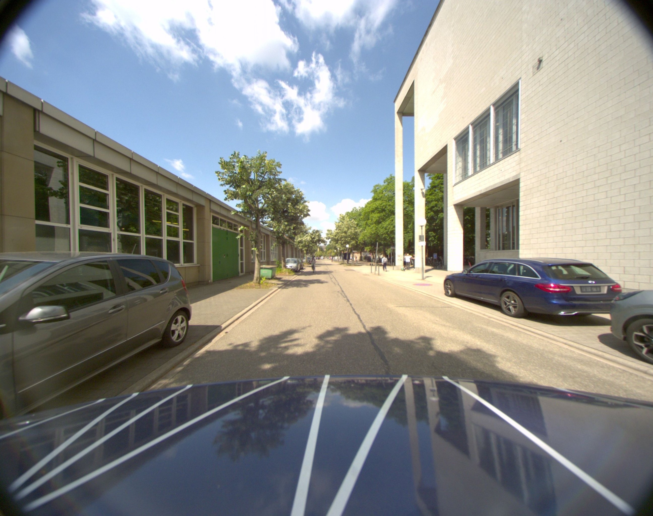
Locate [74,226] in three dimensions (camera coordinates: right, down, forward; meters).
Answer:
(-6.86, -0.91, 6.22)

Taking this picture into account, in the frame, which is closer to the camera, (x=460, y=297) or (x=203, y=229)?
(x=460, y=297)

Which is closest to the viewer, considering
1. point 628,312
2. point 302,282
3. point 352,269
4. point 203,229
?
point 628,312

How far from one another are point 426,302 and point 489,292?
224 centimetres

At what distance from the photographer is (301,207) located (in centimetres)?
1827

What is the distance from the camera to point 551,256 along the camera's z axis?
27.2 feet

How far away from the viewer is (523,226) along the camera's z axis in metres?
9.42

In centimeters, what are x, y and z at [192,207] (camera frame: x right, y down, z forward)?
(-703, -276, 1192)

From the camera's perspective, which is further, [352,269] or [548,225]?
[352,269]

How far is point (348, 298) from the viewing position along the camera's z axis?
9.27 m

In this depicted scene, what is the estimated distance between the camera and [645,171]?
585cm

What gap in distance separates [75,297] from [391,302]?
7.87 m

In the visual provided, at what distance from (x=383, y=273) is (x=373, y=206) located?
16.4 meters

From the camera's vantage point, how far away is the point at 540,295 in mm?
4928

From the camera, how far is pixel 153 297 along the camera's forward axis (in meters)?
3.49

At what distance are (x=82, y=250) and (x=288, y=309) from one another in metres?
6.37

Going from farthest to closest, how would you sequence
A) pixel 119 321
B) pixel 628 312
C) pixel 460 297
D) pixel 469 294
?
pixel 460 297 > pixel 469 294 > pixel 628 312 > pixel 119 321

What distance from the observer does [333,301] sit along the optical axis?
28.3ft

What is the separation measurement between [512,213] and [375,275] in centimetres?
1036

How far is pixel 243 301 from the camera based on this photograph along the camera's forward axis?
8509mm

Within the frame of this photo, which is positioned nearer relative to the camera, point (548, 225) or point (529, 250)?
point (548, 225)

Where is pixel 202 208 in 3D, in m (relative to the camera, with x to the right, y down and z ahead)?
(-6.57, -2.72, 12.01)

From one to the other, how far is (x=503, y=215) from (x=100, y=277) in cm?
1826
